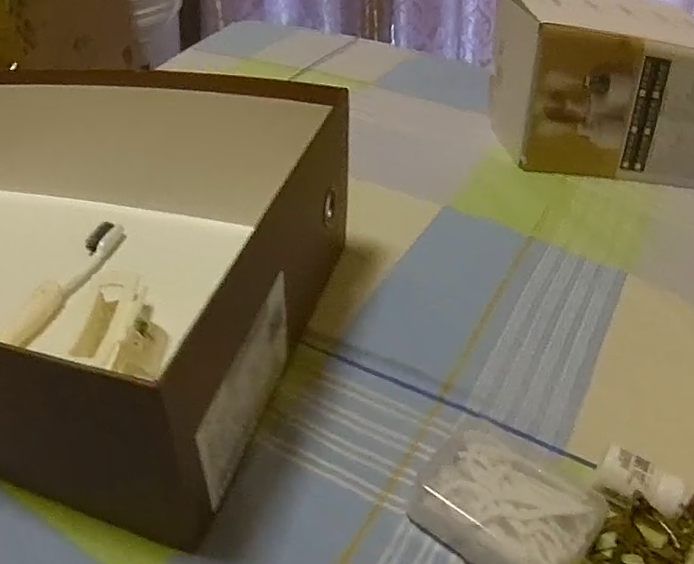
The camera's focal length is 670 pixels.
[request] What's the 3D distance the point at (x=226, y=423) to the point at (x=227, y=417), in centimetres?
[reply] 0.3 centimeters
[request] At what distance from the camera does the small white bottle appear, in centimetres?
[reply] 30.8 centimeters
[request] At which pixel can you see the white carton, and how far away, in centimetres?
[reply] (x=607, y=84), 50.4 centimeters
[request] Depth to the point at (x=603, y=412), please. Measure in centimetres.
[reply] 36.9 centimeters
